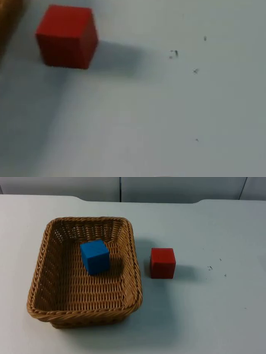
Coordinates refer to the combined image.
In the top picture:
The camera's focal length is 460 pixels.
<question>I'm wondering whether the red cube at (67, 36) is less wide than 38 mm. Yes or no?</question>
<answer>no</answer>
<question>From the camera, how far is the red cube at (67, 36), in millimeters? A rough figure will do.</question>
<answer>495</answer>
